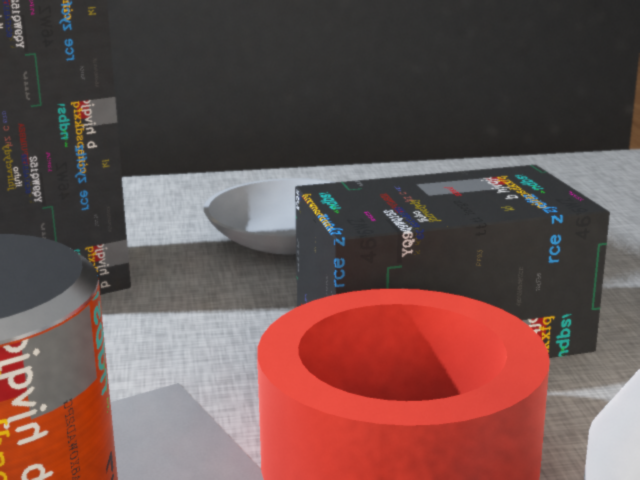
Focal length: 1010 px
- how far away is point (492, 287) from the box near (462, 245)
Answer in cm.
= 2.6
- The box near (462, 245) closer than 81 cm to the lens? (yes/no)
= Yes
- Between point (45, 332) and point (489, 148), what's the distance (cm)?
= 60.7
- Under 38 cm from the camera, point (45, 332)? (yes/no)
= Yes
